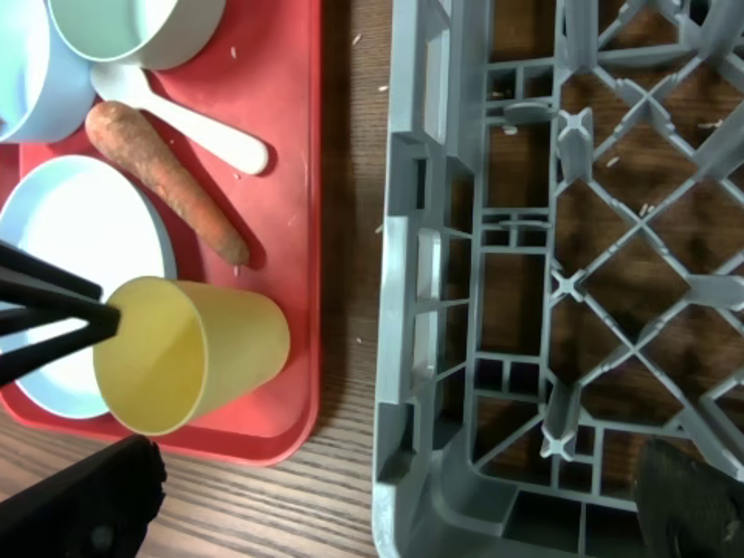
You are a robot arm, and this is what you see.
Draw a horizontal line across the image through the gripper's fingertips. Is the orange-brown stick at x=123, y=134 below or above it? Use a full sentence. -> The orange-brown stick at x=123, y=134 appears above the gripper's fingertips in the image.
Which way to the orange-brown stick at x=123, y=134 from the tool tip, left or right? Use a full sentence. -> The orange-brown stick at x=123, y=134 lies to the gripper's left.
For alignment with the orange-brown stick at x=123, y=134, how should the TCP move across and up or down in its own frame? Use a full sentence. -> To center the orange-brown stick at x=123, y=134 on the tool axis, the gripper moves 172 millimeters to the left and 23 millimeters up.
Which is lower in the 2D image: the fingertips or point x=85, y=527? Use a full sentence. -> In the 2D image, point x=85, y=527 appears lower than the fingertips.
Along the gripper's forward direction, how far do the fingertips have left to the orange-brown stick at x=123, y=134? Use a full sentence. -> The forward distance from the fingertips along the approach axis to the orange-brown stick at x=123, y=134 is 248 millimeters.
